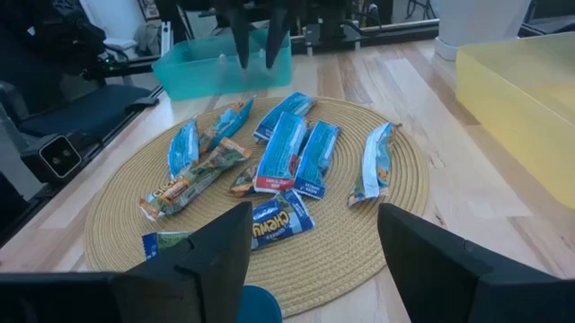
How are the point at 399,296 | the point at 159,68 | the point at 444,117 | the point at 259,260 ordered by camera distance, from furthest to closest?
the point at 159,68, the point at 444,117, the point at 259,260, the point at 399,296

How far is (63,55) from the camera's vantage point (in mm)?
692

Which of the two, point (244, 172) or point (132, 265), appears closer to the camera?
point (132, 265)

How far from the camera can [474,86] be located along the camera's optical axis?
0.352 m

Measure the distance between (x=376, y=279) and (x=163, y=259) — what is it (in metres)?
0.175

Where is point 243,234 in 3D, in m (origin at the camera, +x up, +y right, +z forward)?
(-0.022, -0.013, 0.090)

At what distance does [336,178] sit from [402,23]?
572mm

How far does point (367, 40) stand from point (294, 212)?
54.7 cm

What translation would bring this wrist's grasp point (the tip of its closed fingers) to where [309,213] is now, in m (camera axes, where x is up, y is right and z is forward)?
(-0.027, 0.009, 0.153)

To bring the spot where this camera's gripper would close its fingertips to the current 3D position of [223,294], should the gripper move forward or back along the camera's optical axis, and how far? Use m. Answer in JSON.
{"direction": "back", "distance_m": 0.036}

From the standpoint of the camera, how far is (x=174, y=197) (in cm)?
28.0

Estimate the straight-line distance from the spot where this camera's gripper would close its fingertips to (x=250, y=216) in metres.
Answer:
0.025

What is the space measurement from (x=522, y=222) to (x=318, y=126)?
0.207 metres

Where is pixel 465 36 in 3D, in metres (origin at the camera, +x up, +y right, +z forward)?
(0.217, 0.305, 0.495)

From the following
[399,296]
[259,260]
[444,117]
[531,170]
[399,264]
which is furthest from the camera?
[444,117]

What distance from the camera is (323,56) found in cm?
63.9

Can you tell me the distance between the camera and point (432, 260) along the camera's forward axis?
73 mm

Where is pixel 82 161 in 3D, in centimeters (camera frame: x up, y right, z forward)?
(0.2, -30.2, 42.6)

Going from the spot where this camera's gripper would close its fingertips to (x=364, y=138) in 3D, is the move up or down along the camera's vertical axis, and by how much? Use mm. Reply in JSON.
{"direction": "up", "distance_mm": 48}

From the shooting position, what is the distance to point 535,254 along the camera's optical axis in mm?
206

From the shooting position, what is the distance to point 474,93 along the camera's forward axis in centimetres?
35.5

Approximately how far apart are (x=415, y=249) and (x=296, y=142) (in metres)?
0.233

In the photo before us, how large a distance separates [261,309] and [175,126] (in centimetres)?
37.5

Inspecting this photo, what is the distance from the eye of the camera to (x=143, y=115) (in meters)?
0.537

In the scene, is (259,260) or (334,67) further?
(334,67)

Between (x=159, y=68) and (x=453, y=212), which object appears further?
(x=159, y=68)

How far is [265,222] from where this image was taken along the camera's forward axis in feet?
0.771
